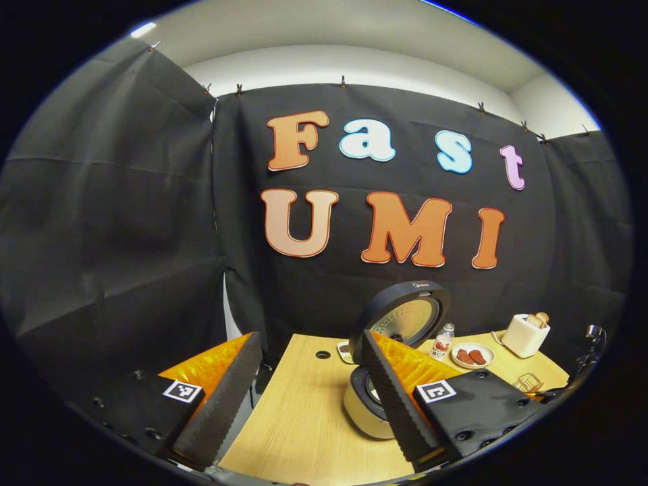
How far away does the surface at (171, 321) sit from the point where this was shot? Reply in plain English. From the lens, the surface at (171, 321) is about 56.4 cm away.
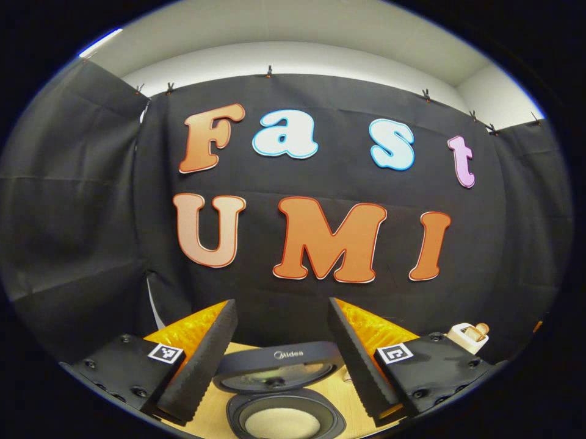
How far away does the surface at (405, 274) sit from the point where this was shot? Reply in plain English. From the lens, the surface at (405, 274) is about 63.9 cm away.
